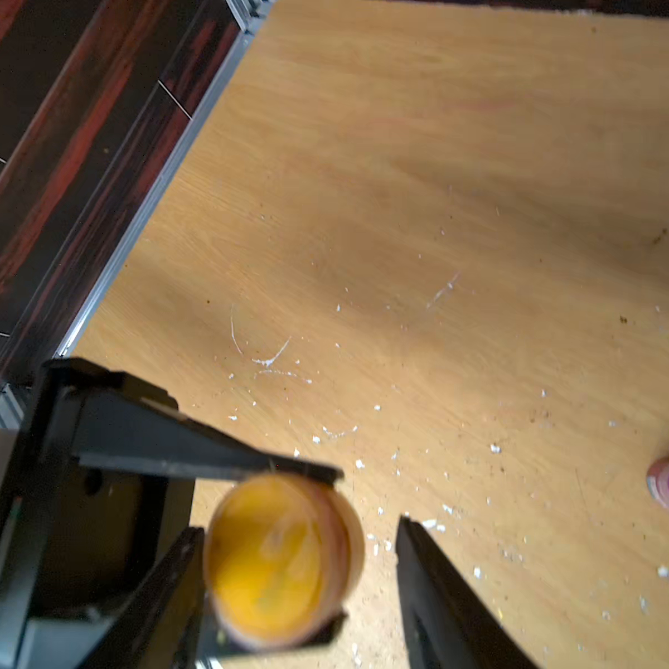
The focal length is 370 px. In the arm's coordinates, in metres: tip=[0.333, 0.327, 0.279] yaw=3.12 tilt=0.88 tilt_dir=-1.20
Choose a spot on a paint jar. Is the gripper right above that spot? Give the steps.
Paint jar: at (279, 571)
Spot straight below the gripper: (293, 544)
Offset right in the image: about 0.004 m
Offset up in the image: about -0.002 m
Image right, in the arm's axes = (cos(yaw), sin(yaw)) = (cos(3.12), sin(3.12)) = (-1.000, 0.022)
Image up, in the arm's axes = (-sin(yaw), cos(yaw)) = (-0.022, -1.000)
Move = offset right * image right + offset up * image up = 0.004 * (-1.000, 0.022) + (-0.002) * (-0.022, -1.000) = (-0.004, 0.002) m
New position = tip + move = (0.333, 0.327) + (-0.004, 0.002) = (0.329, 0.329) m
Length of the move = sqrt((-0.004)^2 + 0.002^2) = 0.004 m
Lined up (within 0.02 m)? 0.004 < 0.02, so yes
